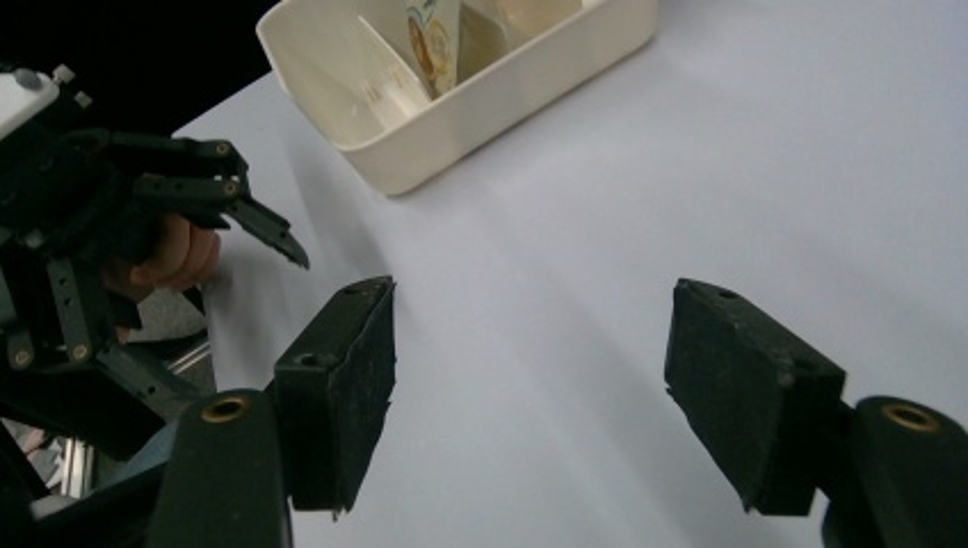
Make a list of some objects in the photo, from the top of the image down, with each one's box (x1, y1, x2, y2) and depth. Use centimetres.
cream plastic bin: [256, 0, 658, 194]; 37.3 cm
white printed packet: [406, 0, 461, 98]; 28.1 cm

